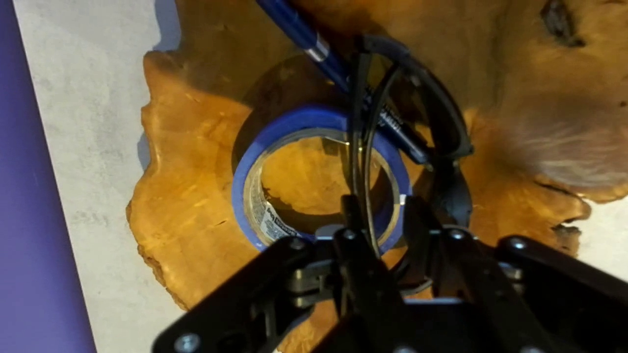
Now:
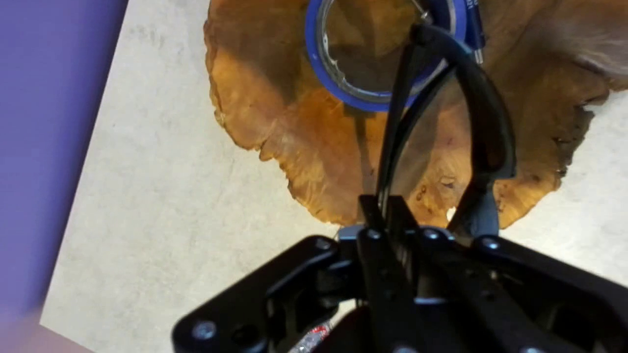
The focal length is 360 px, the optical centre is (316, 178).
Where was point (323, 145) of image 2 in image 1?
hidden
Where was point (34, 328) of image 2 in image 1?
out of view
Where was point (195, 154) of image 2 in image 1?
hidden
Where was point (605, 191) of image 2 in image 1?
[622, 252]
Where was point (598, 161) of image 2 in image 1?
[606, 226]
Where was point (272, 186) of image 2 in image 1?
hidden
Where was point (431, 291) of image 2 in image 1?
on the gripper
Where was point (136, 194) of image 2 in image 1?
[146, 339]
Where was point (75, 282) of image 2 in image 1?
out of view
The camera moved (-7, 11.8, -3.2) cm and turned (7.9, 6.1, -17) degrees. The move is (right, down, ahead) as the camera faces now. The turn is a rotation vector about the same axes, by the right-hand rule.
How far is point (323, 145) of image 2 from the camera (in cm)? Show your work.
Match in image 1: hidden, so can't triangulate
Depth by eye ≈ 24.3 cm
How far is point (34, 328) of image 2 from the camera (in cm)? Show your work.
Match in image 1: out of view, so can't triangulate
Depth by eye ≈ 39.5 cm
